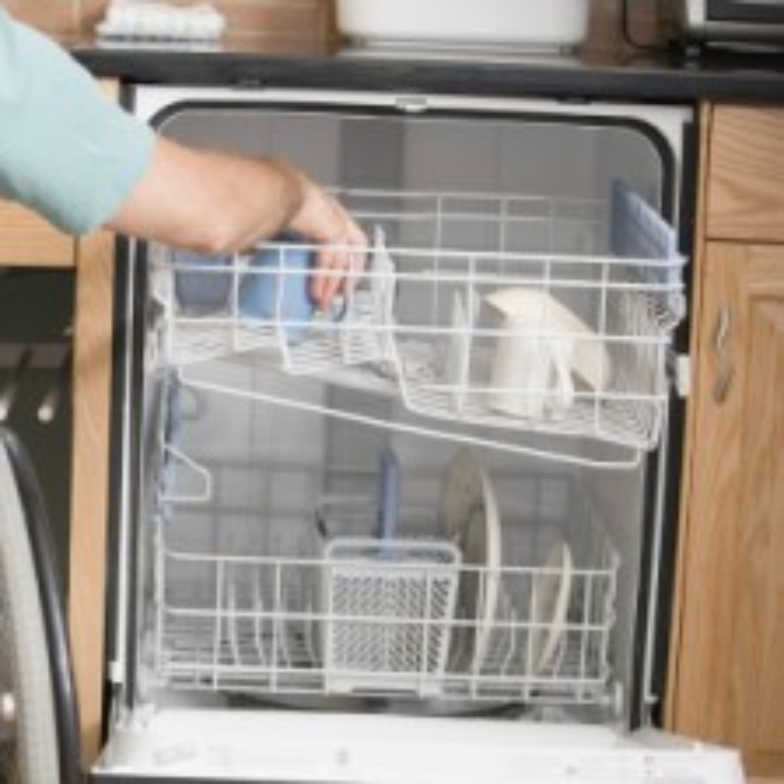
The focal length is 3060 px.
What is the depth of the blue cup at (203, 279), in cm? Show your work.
Edges: (174, 282), (235, 282)
Actual size ≈ 6.3 cm
Apparent size = 235 - 174 = 61 px
Depth = focal length · actual size / apparent size = 3060 · 6.3 / 61 = 316.0 cm
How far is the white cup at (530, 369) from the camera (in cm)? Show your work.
Edges: (530, 320), (530, 420)
Actual size ≈ 9.5 cm
Apparent size = 420 - 320 = 100 px
Depth = focal length · actual size / apparent size = 3060 · 9.5 / 100 = 290.7 cm
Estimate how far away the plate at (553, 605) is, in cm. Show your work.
Edges: (559, 537), (544, 675)
Actual size ≈ 14.5 cm
Apparent size = √((559 - 544)² + (675 - 537)²) = 139 px
Depth = focal length · actual size / apparent size = 3060 · 14.5 / 139 = 319.2 cm
